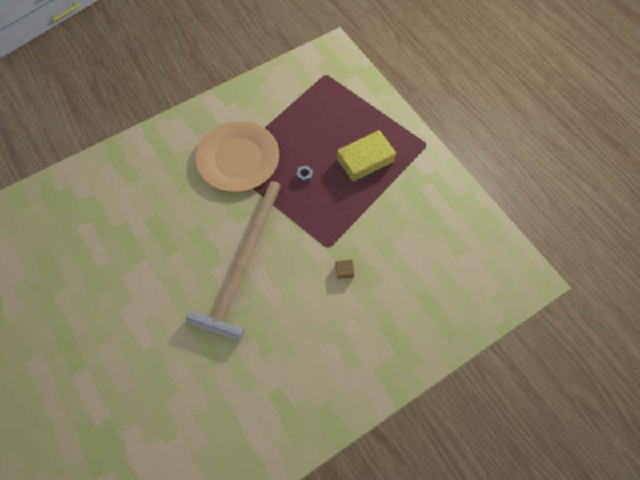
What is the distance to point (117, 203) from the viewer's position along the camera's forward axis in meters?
1.121

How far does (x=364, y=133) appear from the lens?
1200mm

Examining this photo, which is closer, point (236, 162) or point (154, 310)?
point (154, 310)

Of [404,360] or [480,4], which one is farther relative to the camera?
[480,4]

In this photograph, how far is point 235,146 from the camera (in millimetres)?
1177

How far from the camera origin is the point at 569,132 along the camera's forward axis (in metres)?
2.041

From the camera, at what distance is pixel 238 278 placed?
102.7 centimetres

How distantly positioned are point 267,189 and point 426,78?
129.4 cm

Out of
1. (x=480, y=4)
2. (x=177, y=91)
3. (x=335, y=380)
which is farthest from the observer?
(x=480, y=4)

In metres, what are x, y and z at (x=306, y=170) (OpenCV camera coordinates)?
(-0.029, -0.151, 1.146)

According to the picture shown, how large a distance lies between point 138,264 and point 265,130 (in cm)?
40.4

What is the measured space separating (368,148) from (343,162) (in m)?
0.063

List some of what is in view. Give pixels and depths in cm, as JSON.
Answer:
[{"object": "plate", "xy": [237, 156], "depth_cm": 116.6}, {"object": "sponge", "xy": [366, 156], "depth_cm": 112.7}, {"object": "nut", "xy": [304, 170], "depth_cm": 114.8}, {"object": "block", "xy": [344, 269], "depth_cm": 104.0}]

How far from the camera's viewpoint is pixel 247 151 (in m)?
1.172

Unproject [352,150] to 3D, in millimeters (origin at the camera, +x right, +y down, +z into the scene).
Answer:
(70, -195, 1134)

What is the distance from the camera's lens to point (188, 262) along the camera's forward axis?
106.7 centimetres

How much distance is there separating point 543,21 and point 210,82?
57.50 inches

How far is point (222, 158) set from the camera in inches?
45.84
